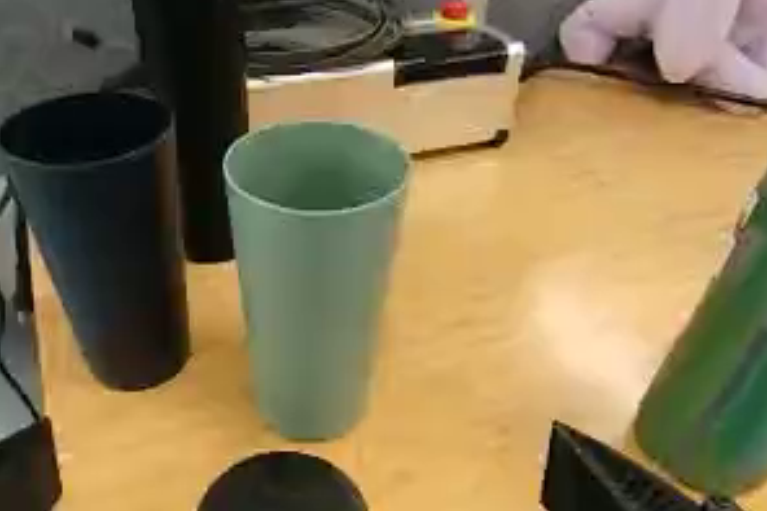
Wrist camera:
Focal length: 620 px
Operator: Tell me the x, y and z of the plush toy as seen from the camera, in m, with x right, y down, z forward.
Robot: (0.442, -0.313, 0.644)
